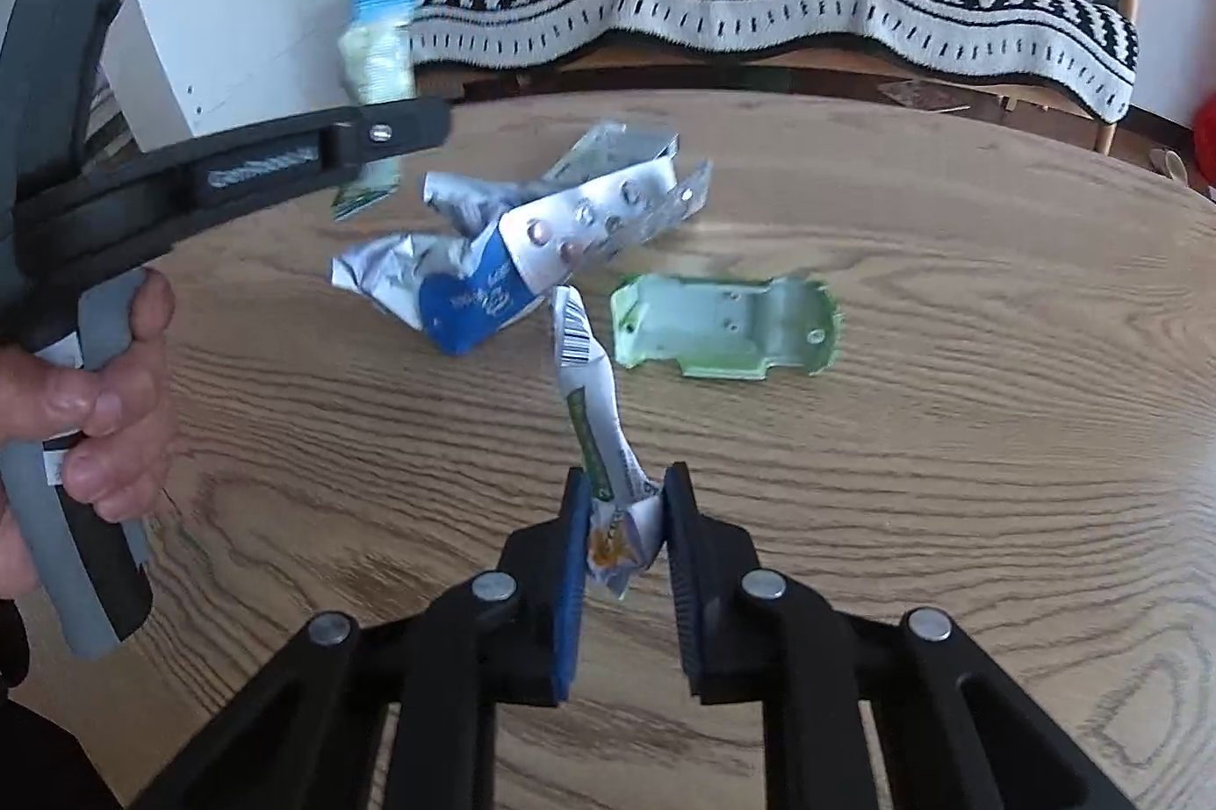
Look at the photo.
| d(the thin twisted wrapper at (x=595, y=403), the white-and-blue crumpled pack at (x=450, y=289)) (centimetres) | 10.5 |
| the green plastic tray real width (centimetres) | 3.6 |
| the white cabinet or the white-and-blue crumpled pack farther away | white cabinet |
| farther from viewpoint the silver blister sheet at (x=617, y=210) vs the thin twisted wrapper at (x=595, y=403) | silver blister sheet |
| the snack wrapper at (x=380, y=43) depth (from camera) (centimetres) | 13.8 |
